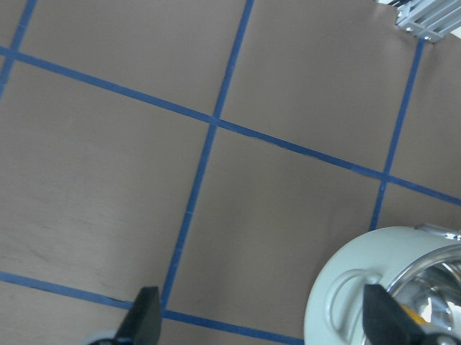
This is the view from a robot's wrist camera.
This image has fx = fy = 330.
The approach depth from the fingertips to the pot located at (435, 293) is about 24.1 cm.
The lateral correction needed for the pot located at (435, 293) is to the right.
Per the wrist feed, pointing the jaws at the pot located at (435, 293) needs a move down.
